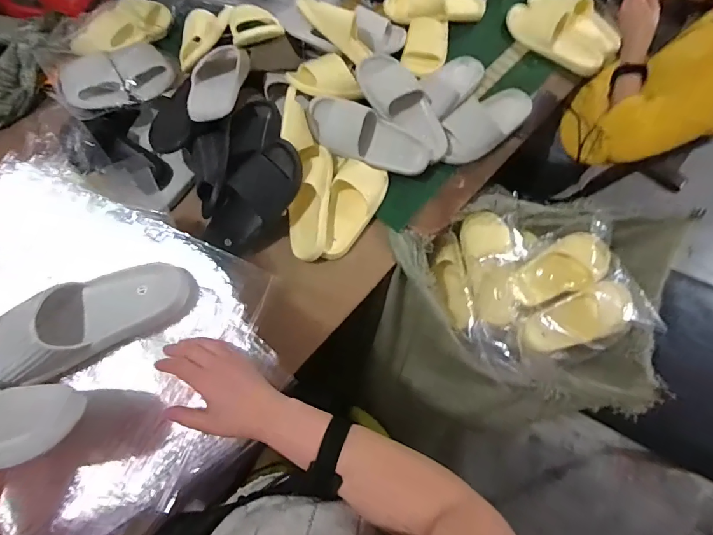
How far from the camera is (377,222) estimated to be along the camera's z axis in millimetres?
847

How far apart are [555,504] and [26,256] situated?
168.4 cm

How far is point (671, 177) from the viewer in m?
1.84

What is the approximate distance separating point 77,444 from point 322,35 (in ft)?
2.79

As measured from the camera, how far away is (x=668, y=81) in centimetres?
90.6

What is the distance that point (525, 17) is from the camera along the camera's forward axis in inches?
42.83

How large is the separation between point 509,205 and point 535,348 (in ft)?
1.02

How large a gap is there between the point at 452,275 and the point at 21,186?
0.83 metres

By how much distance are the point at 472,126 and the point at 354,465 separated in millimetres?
760

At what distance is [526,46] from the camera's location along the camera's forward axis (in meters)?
1.07

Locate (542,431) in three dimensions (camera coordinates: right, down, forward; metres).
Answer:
(0.638, 0.563, 1.522)

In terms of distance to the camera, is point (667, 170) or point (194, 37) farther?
point (667, 170)

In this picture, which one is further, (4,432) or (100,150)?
(100,150)

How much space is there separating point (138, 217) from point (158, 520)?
1.279 feet

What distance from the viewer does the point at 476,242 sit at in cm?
92.7

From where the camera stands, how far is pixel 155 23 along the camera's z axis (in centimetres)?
93.8

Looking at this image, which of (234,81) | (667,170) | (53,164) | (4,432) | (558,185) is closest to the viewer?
(4,432)

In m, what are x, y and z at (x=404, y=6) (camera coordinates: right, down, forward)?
(0.116, -0.647, 0.987)

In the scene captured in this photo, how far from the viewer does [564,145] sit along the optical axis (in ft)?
3.84

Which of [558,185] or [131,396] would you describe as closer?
[131,396]

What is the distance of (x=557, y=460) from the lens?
149.6cm

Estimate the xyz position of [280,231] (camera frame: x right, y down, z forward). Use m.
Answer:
(-0.156, -0.074, 0.816)

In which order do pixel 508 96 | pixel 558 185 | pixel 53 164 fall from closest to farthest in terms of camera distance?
pixel 53 164
pixel 508 96
pixel 558 185
